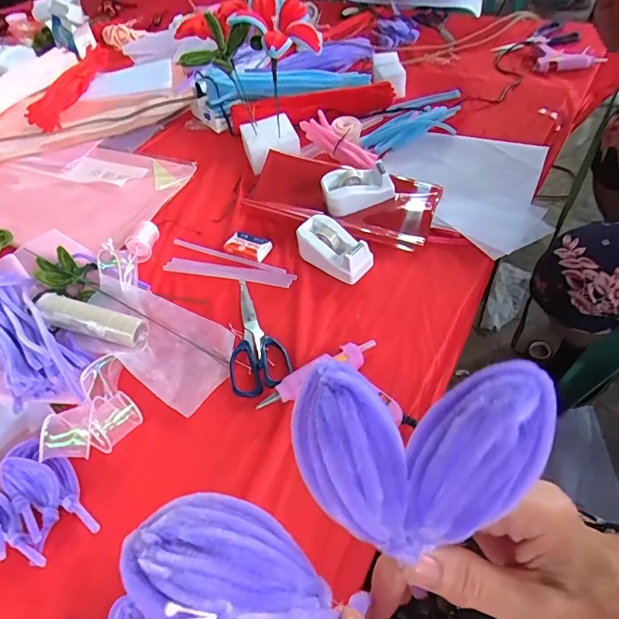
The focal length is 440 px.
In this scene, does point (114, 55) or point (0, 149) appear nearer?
point (0, 149)

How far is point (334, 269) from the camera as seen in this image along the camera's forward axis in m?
0.575

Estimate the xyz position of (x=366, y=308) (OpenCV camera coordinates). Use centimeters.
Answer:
(6.9, -0.1, 53.8)

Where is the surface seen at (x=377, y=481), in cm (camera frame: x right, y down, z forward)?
(2.3, 5.7, 14.7)

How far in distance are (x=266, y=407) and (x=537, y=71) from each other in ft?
2.610

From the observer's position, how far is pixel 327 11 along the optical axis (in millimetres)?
1075

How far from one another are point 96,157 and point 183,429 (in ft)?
1.994

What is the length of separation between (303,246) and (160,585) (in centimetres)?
48.4

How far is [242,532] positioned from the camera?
0.459 ft

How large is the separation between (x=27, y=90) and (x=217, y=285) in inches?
29.60

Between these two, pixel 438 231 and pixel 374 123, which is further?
pixel 374 123

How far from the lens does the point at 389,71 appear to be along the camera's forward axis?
812 mm

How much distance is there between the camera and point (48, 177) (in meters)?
0.787

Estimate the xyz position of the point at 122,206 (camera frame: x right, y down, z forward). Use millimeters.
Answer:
(-311, -171, 732)

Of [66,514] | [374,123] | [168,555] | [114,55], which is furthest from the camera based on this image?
[114,55]

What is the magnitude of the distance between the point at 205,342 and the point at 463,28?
90.3 centimetres

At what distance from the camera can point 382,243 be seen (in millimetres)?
596

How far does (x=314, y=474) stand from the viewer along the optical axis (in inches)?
6.01

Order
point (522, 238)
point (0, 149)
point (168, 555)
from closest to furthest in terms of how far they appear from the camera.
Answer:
point (168, 555), point (522, 238), point (0, 149)

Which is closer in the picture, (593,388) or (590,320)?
(590,320)

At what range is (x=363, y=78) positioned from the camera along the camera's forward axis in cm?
77.8

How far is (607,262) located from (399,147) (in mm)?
349

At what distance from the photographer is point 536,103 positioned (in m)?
0.737
